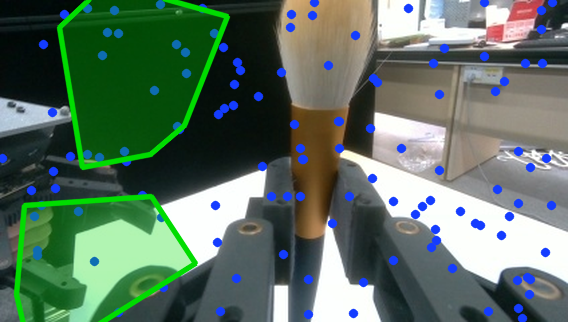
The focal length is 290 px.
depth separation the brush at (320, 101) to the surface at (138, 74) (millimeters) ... 968
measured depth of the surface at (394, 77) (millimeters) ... 1835
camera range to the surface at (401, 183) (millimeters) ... 562
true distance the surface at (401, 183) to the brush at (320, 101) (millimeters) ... 528
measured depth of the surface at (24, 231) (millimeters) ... 233
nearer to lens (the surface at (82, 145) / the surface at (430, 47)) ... surface at (82, 145)
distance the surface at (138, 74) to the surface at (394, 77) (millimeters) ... 1470
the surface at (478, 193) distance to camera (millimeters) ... 1617
